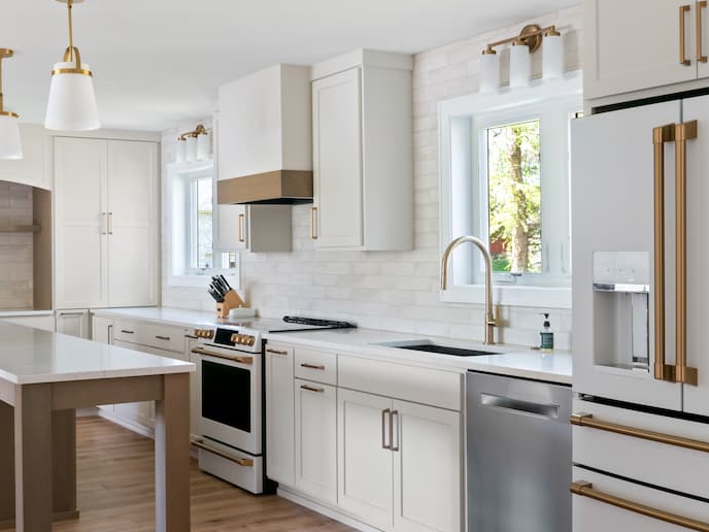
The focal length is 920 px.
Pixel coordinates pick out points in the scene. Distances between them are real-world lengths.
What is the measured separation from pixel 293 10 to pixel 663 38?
186 centimetres

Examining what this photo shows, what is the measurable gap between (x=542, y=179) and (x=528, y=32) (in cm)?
67

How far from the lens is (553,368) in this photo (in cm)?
330

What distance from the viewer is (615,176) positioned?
2.84 meters

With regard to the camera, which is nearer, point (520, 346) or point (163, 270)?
point (520, 346)

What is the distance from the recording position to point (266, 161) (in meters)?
5.34

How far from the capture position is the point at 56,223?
290 inches

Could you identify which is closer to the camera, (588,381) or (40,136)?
(588,381)

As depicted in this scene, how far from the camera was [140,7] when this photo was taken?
4.08m

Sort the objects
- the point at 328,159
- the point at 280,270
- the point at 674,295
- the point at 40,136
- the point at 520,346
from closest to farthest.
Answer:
1. the point at 674,295
2. the point at 520,346
3. the point at 328,159
4. the point at 280,270
5. the point at 40,136

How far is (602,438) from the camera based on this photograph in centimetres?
290

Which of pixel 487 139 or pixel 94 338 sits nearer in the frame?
pixel 487 139

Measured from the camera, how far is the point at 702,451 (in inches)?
100

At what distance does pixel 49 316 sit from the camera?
7.31 m

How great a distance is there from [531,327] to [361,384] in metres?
0.82

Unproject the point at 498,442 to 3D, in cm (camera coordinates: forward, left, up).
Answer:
(344, -54, -66)

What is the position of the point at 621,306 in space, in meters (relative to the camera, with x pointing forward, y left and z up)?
(2.88, -0.82, -0.13)

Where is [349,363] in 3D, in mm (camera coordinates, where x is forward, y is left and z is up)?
(4280, 23, -454)

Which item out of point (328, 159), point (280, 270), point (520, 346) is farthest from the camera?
point (280, 270)

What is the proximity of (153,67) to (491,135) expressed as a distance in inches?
78.8

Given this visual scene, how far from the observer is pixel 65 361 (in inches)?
138

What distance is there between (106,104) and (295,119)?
6.14 feet

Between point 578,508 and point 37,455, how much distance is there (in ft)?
6.01
